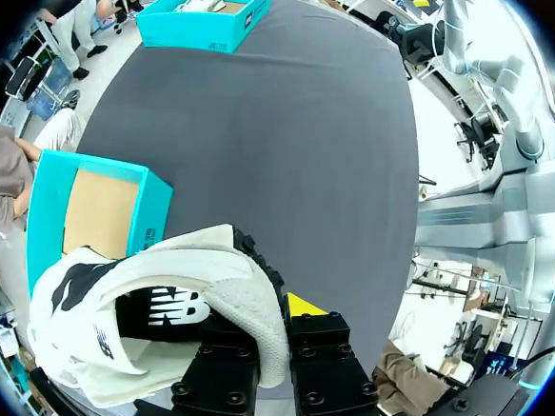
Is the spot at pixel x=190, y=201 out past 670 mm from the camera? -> nope
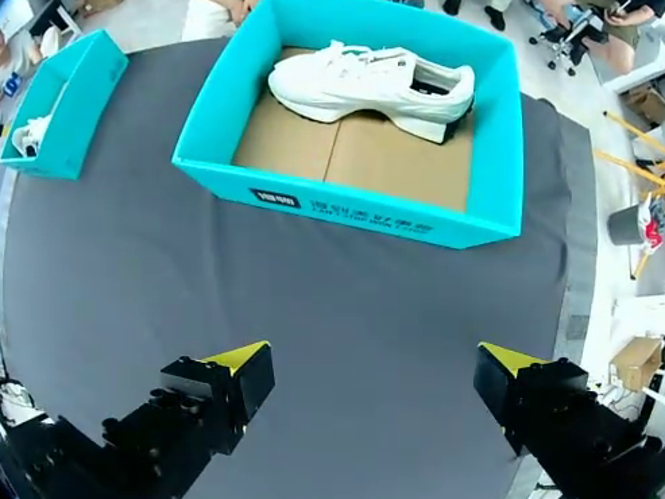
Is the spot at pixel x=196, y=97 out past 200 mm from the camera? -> yep
